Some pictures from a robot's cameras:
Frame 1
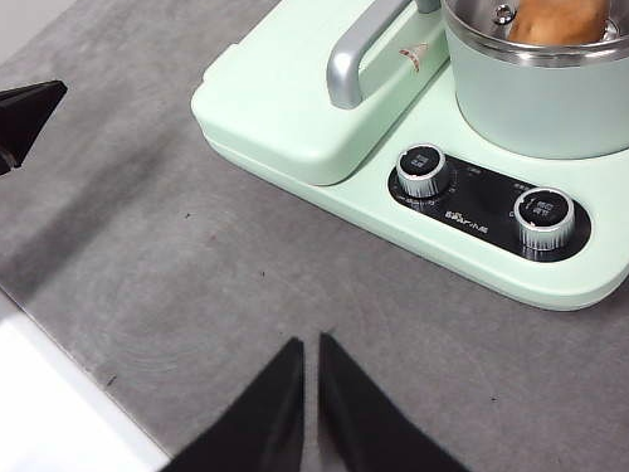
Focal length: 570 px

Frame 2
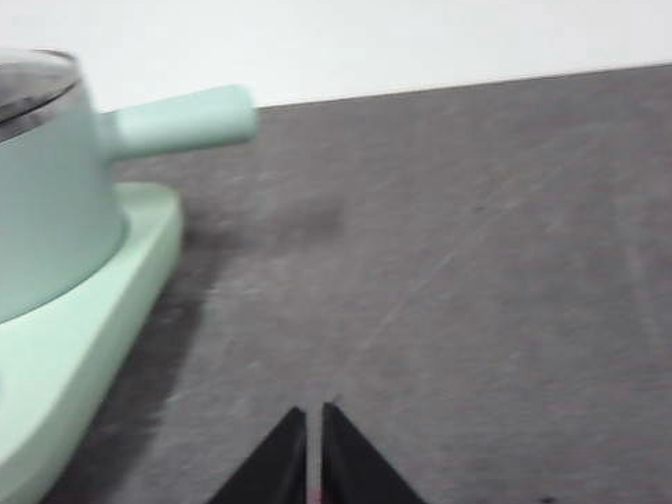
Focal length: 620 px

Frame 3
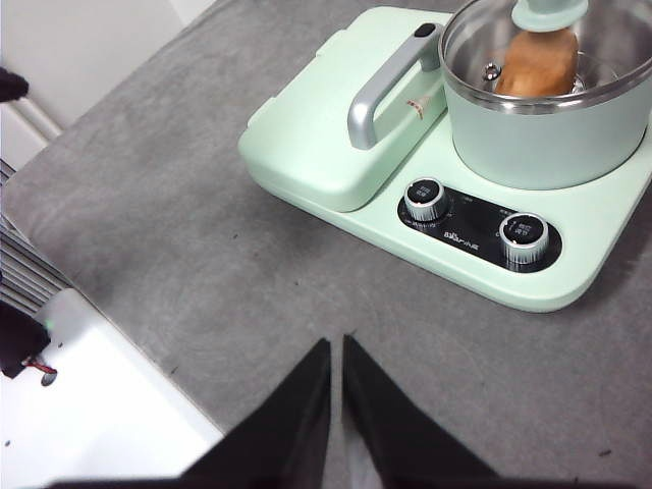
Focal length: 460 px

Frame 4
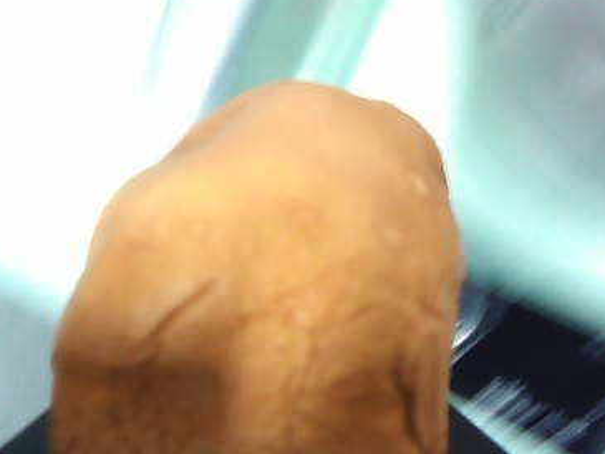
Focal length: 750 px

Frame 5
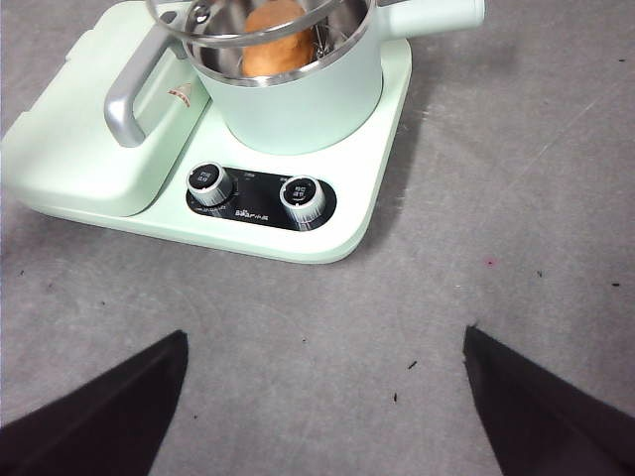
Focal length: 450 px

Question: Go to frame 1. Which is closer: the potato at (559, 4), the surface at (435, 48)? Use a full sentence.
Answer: Of the potato at (559, 4) and the surface at (435, 48), the one in front from the camera's view is the potato at (559, 4).

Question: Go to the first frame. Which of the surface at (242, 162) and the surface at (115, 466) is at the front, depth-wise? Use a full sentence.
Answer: From the camera's viewpoint, the closer of the surface at (242, 162) and the surface at (115, 466) is the surface at (115, 466).

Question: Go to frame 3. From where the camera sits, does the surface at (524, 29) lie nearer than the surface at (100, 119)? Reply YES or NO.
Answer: YES

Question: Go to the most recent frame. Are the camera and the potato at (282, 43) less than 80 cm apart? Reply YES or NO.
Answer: YES

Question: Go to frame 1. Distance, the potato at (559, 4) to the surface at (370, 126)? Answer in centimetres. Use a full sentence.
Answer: Measured point to point, the potato at (559, 4) and the surface at (370, 126) are 14.0 cm apart.

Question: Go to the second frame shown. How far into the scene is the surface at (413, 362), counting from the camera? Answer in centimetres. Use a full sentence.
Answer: The camera's distance to the surface at (413, 362) comes out to 31.7 cm.

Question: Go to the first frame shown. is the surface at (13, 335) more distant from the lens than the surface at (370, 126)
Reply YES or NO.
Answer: YES

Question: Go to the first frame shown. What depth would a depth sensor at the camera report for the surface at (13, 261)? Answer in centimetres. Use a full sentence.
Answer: Measured from the camera, the surface at (13, 261) is 55.7 cm away.

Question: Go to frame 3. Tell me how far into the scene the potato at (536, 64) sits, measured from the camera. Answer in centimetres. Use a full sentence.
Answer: The potato at (536, 64) has a depth from the camera of 33.5 cm.

